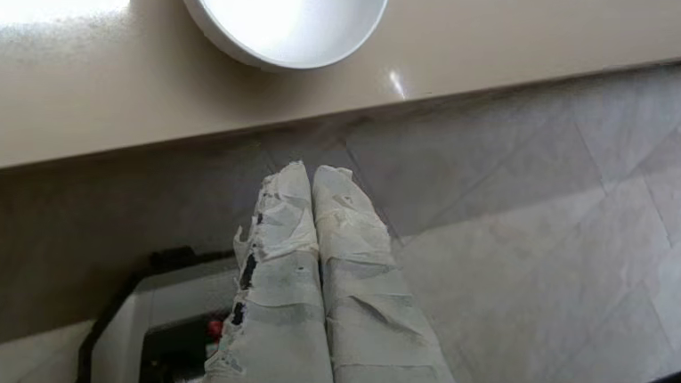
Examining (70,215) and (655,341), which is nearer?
(70,215)

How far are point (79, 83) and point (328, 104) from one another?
0.156 m

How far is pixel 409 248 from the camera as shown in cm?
154.6

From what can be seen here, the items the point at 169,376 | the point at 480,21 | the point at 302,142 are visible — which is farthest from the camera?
the point at 302,142

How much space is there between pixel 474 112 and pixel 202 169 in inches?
31.39

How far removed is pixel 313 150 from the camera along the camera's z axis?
4.607 feet

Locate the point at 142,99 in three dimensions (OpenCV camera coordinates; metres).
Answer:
(-0.112, -0.052, 0.319)

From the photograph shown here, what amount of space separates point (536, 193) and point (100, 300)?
1272mm

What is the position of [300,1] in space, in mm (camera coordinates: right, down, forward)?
(-24, -109, 339)

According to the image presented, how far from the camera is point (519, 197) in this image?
176.5 cm

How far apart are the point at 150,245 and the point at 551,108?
124.0 centimetres

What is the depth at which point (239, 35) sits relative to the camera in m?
0.323

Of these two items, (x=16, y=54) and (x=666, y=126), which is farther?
(x=666, y=126)

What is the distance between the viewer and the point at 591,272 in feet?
6.436

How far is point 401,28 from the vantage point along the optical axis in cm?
41.5

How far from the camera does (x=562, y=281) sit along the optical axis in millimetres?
1892

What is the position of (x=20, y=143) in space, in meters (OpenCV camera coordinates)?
(-0.166, -0.025, 0.283)

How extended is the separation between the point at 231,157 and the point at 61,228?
1.302ft

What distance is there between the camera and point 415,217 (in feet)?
5.121

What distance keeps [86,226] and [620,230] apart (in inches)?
66.21

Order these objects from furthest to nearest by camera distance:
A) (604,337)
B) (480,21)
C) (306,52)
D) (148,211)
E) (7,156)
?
(604,337) > (148,211) > (480,21) > (306,52) > (7,156)

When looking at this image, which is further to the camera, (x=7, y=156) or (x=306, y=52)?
(x=306, y=52)

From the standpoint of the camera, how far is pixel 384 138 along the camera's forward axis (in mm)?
1518
